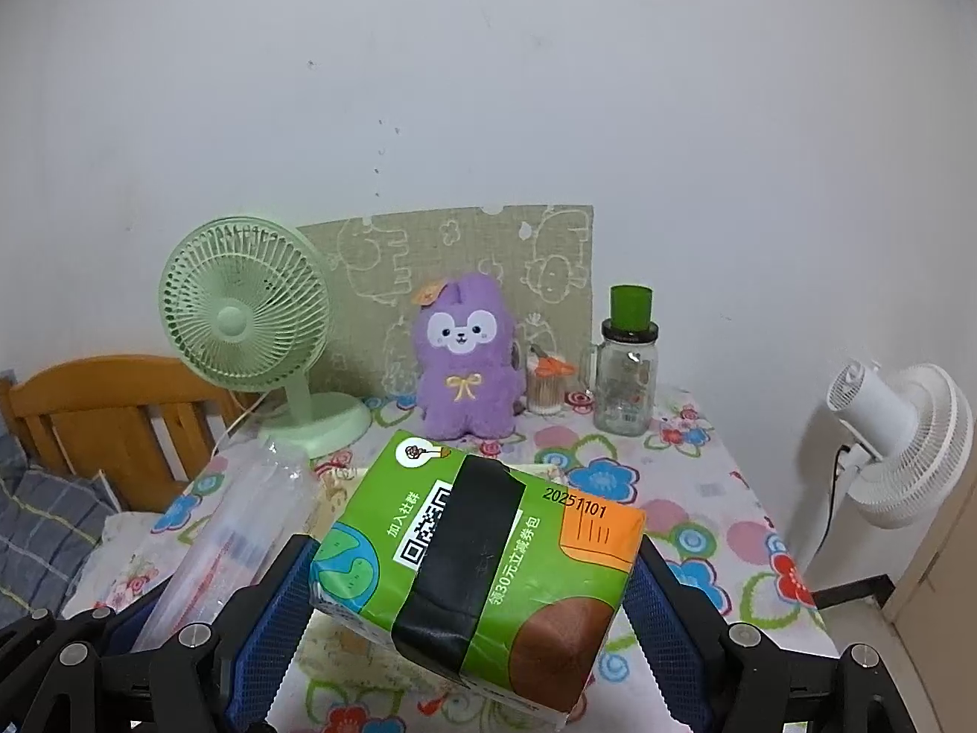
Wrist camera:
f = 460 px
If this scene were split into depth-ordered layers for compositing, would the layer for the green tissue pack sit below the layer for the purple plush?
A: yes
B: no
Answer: B
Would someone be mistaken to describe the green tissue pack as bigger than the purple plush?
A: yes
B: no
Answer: A
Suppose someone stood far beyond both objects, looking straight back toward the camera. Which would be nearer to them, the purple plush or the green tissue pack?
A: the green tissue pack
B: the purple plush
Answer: B
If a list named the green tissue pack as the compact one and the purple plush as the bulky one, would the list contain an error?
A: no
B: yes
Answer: A
